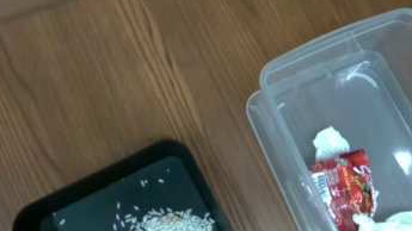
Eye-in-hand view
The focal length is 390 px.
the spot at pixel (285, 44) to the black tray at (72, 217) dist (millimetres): 318
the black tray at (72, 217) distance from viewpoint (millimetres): 411
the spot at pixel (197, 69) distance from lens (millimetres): 471
